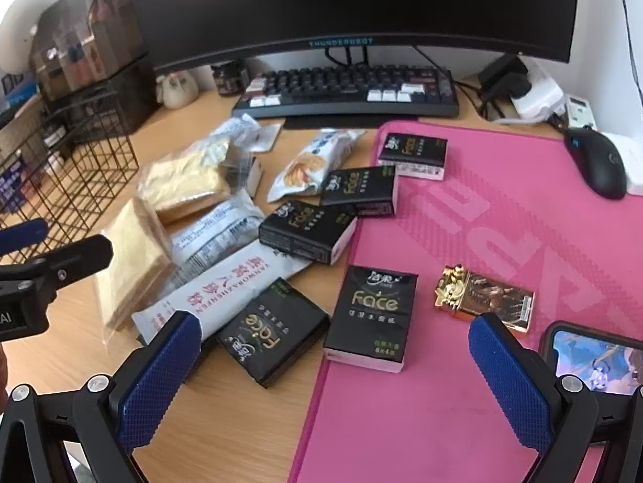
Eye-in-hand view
### Width of the black pack at 373,314 please. I need it in centimetres. Round it. Return JSON.
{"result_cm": 5}

### From this vantage point, how far off is the black pack at 373,314 (centimetres)? Round it. Return JSON.
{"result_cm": 19}

### the depth at the pink mat at 519,235 (centimetres)? Round it. Return JSON.
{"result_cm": 24}

